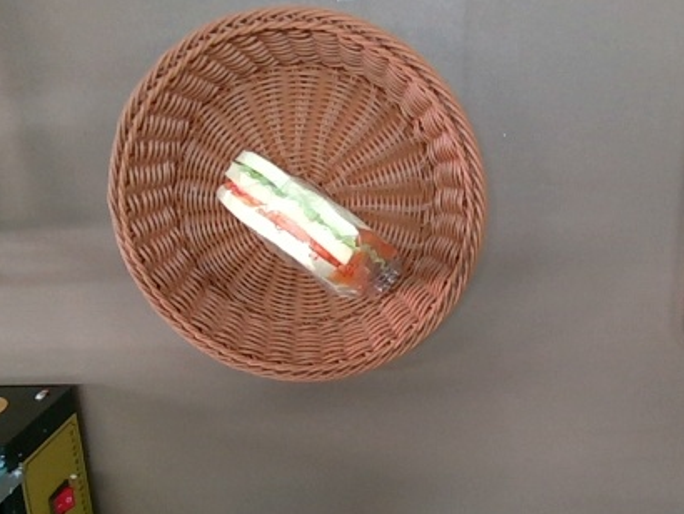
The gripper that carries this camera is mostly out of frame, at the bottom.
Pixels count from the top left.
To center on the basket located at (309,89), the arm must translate left.
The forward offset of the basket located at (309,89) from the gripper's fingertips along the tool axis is 15.4 inches.
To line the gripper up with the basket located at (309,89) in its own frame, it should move 2.4 inches to the left and 6.3 inches up.
